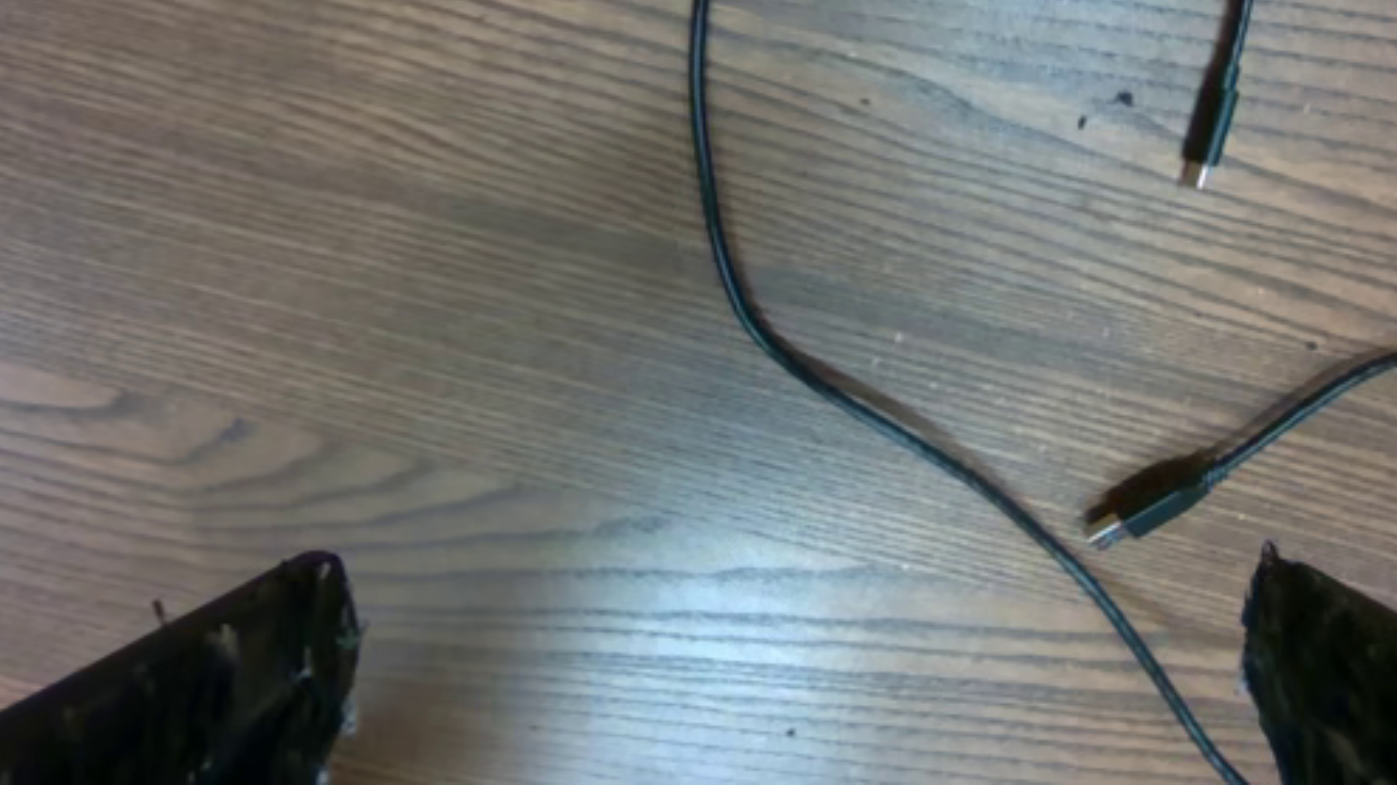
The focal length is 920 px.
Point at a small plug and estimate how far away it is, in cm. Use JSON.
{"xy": [1155, 498], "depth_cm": 29.6}
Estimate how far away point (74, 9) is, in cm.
27.6
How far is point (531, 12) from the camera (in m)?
0.272
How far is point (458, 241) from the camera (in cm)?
28.8
